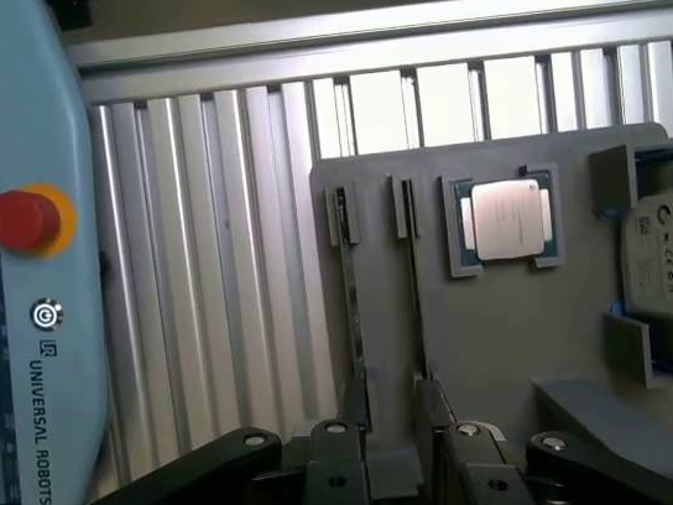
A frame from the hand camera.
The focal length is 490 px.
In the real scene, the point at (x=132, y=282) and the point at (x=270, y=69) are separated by 0.153 m, point to point.
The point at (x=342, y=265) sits 0.288 m from the camera.
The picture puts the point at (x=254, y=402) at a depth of 0.298 m.
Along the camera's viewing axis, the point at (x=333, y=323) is 0.291 m out.
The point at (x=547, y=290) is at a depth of 0.280 m.
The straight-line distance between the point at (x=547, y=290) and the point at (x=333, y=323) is 0.127 m.
